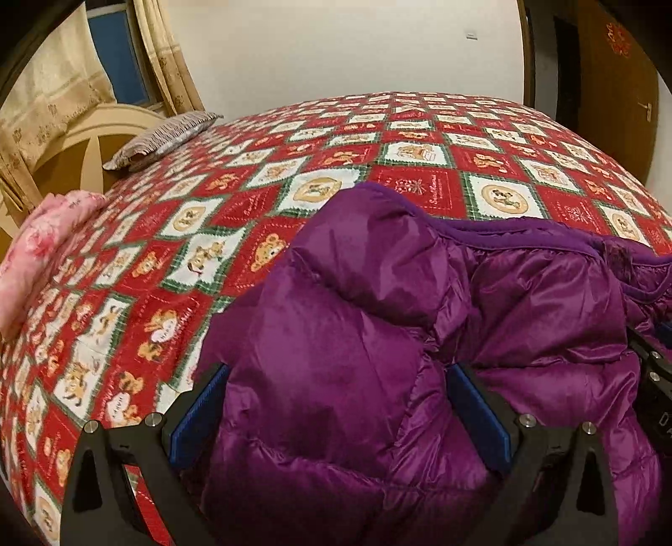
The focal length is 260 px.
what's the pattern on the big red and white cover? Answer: checked squares with teddy bears
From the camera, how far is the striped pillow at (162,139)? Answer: 0.801 m
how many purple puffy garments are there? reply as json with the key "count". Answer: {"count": 1}
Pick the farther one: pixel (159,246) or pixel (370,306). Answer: pixel (159,246)
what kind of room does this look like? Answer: a bedroom
